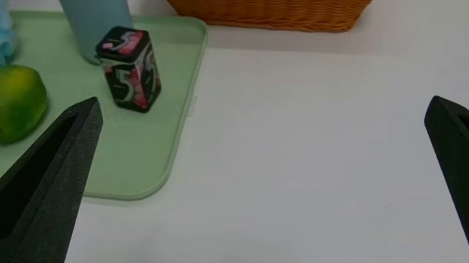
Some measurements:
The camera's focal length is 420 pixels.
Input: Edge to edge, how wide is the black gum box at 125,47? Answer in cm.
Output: 5.0 centimetres
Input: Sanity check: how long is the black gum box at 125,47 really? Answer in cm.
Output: 8.7 centimetres
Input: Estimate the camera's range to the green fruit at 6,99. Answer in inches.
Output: 15.4 inches
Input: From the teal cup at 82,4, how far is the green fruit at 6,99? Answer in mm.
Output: 118 millimetres
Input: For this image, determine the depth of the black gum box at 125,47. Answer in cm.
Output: 39.5 centimetres
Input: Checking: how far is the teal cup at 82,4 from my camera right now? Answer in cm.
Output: 42.2 centimetres
